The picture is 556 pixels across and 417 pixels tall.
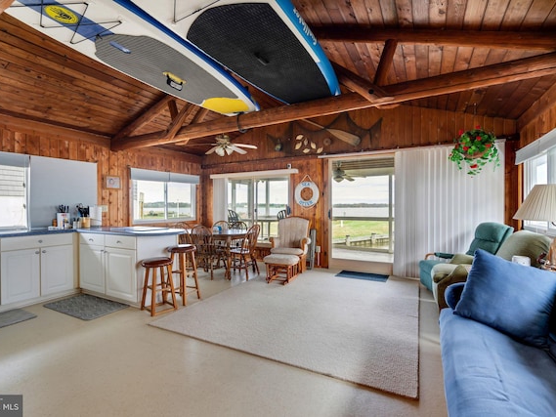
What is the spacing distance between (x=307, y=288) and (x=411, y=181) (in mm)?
2527

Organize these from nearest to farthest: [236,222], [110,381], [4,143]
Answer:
[110,381]
[4,143]
[236,222]

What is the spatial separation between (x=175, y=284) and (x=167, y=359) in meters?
1.80

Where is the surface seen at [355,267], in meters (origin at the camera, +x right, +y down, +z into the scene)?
(1.45, 1.11, 5.37)

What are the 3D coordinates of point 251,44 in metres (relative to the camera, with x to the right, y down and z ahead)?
(-0.21, -1.26, 2.16)

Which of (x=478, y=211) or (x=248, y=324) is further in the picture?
(x=478, y=211)

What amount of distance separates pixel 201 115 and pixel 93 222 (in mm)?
2468

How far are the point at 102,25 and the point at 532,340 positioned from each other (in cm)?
339

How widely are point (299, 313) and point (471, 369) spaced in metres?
2.03

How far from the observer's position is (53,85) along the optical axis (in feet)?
12.0

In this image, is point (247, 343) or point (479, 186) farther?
point (479, 186)

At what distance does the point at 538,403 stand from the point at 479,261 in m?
1.07

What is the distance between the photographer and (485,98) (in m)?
3.73

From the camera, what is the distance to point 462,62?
2.97 metres

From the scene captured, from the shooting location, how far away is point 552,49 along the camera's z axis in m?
2.36

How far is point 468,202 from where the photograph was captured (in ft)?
14.5

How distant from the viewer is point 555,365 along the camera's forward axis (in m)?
1.51

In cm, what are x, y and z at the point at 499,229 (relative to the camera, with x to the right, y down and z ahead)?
(279, 27, 366)

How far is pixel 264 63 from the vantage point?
246 cm

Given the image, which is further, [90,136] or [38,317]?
[90,136]

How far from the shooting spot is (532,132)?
3.64 metres

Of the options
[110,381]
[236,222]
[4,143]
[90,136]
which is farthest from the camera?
[236,222]

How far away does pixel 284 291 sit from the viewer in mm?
4084
